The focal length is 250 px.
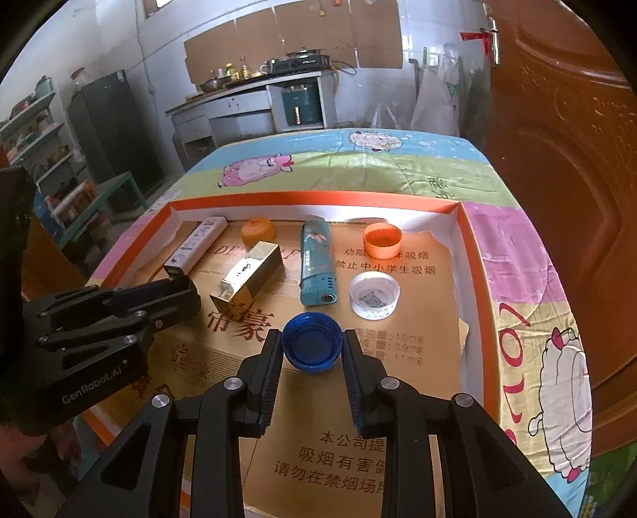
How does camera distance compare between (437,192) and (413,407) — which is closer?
(413,407)

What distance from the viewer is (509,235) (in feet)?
0.588

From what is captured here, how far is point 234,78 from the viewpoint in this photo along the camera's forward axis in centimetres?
134.5

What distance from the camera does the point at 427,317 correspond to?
136 millimetres

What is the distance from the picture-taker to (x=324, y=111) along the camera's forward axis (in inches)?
48.94

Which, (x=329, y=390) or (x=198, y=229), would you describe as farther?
(x=198, y=229)

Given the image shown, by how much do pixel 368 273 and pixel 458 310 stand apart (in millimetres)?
64

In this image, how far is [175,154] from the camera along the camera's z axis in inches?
83.32

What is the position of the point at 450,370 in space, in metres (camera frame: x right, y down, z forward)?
(0.075, 0.054, 0.113)

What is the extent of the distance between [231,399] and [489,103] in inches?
58.44

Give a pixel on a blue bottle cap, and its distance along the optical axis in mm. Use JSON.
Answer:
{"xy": [313, 348], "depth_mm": 118}

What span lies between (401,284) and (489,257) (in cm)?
9.0

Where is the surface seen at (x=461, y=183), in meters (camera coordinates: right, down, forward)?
(0.178, -0.108, 0.245)

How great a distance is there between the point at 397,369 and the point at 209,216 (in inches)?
9.02

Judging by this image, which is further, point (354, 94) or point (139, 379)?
point (354, 94)

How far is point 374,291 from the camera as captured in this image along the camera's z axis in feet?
0.462

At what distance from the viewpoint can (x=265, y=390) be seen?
0.251 feet

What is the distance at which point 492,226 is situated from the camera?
190 mm
